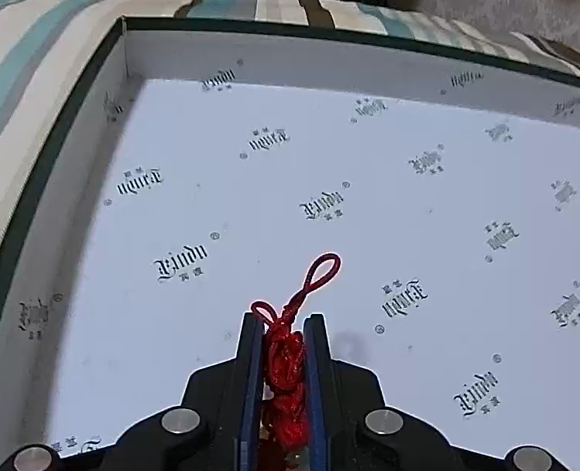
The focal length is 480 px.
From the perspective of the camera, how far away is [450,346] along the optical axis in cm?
15.3

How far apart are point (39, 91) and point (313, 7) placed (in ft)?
0.65

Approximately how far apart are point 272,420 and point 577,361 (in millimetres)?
122

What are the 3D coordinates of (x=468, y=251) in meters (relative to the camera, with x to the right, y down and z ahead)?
(0.070, 0.007, 0.180)

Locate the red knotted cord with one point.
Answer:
[284,371]

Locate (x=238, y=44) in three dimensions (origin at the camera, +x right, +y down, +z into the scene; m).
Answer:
(-0.024, -0.090, 0.213)

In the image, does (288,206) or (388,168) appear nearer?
(288,206)

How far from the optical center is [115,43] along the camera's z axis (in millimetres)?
195

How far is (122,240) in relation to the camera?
0.532 feet

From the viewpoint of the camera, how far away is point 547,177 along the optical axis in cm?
21.8

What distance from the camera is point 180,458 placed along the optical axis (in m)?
0.07

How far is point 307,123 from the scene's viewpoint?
0.706 ft

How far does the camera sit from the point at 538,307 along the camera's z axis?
0.549 feet

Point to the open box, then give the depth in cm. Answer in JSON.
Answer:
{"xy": [439, 193], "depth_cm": 19.8}

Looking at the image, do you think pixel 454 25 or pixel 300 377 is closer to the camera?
pixel 300 377

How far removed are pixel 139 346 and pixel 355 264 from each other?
80 mm

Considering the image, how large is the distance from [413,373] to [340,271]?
0.04 m

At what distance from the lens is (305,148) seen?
0.670 ft
